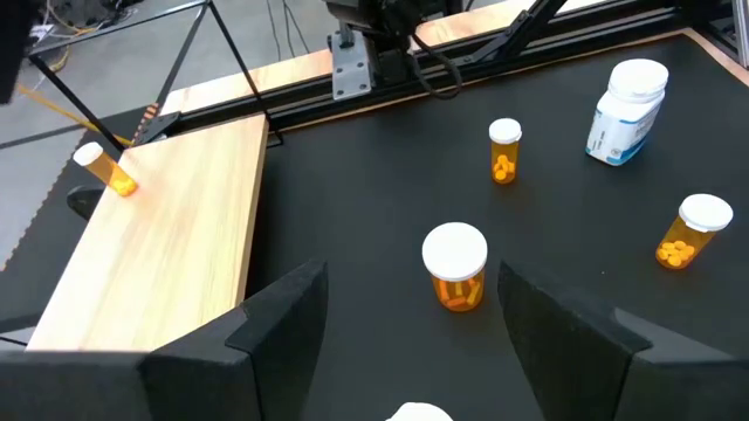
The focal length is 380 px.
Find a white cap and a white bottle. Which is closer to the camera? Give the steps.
White cap: at (453, 249), depth ≈ 26.5 cm
White bottle: at (630, 101), depth ≈ 30.8 cm
Comparison: 26.5 < 30.8
Closer to the camera: white cap
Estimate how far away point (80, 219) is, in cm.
184.2
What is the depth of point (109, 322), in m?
0.319
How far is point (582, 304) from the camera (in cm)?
7.5
